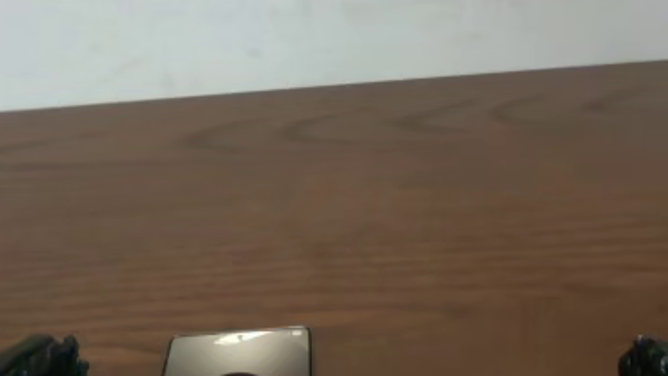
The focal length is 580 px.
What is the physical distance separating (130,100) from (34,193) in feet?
0.559

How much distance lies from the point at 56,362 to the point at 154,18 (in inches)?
20.26

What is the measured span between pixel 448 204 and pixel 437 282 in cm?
8.6

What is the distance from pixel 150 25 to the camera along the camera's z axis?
1.833 feet

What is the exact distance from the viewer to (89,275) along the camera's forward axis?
0.372m

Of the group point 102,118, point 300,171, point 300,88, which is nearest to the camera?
point 300,171

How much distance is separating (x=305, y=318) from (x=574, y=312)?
15.7 cm

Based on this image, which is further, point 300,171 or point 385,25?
point 385,25

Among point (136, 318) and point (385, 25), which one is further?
point (385, 25)

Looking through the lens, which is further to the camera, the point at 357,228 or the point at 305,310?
the point at 357,228

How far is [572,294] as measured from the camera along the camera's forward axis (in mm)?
348

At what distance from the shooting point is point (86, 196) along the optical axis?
448 mm

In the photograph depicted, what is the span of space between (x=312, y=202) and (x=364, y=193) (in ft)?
0.135

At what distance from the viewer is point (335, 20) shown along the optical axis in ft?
1.925

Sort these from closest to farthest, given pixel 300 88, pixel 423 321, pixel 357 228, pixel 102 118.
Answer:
pixel 423 321 < pixel 357 228 < pixel 102 118 < pixel 300 88

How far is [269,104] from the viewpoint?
1.920ft

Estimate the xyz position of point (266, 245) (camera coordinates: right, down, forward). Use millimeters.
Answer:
(-45, 38, 395)

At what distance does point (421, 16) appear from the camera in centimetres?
60.0

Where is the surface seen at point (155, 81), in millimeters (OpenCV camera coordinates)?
(-180, -109, 589)

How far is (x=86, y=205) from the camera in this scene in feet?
1.431

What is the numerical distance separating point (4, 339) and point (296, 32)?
15.07 inches

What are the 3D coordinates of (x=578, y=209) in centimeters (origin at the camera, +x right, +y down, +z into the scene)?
(18.1, 1.6, 42.4)

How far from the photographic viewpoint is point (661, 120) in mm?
544
